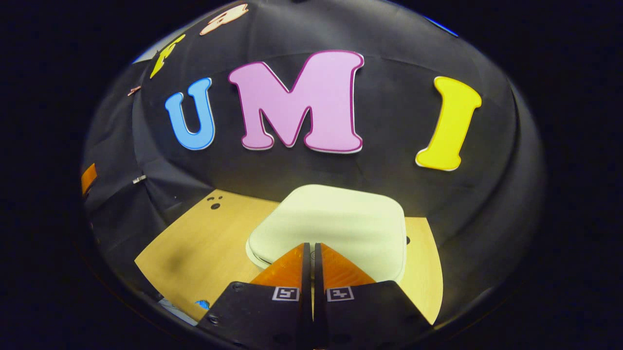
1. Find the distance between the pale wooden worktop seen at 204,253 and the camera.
39.7 cm
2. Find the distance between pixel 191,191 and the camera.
73.9 cm
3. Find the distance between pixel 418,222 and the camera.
49.7 cm
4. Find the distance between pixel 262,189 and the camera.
62.3 cm
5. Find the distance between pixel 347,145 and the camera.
37.1 cm
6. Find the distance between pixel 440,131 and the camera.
26.3 cm
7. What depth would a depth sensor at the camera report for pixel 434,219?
46.9 cm
